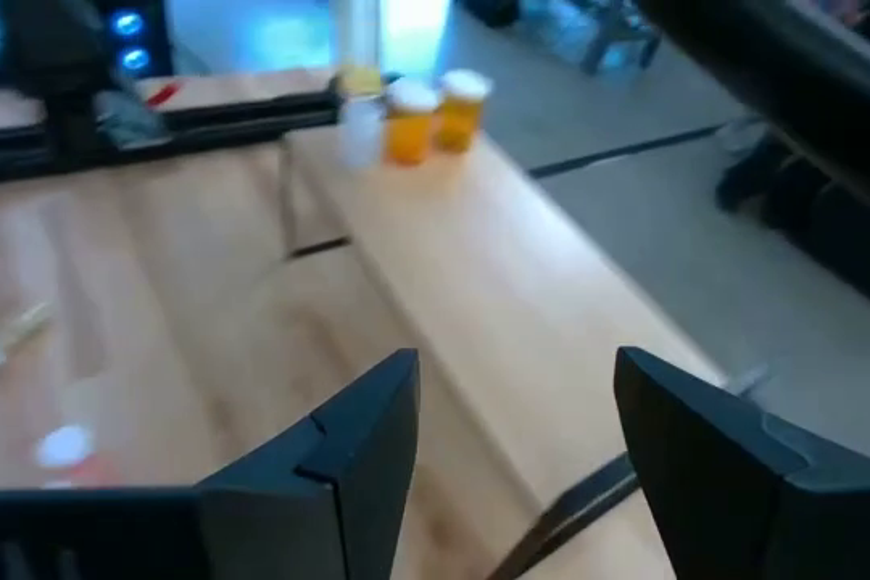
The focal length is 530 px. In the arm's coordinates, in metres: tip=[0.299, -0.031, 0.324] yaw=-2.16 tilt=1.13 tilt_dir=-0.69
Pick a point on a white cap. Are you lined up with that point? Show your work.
White cap: at (413, 97)
Spot straight below the gripper: below the image
Gap right in the image ≈ -0.044 m
Gap up in the image ≈ 0.361 m
Image right, in the arm's axes = (cos(yaw), sin(yaw)) = (cos(-2.16), sin(-2.16)) = (-0.556, -0.831)
Image up, in the arm's axes = (-sin(yaw), cos(yaw)) = (0.831, -0.556)
Move = gap right × image right + gap up × image up = -0.044 × (-0.556, -0.831) + 0.361 × (0.831, -0.556) = (0.324, -0.164) m
Goal = tip + move = (0.299, -0.031) + (0.324, -0.164) = (0.623, -0.195) m
Length of the move = √(0.324² + (-0.164)²) = 0.363 m
Lined up (within 0.02 m)? 0.363 ≥ 0.02, so no
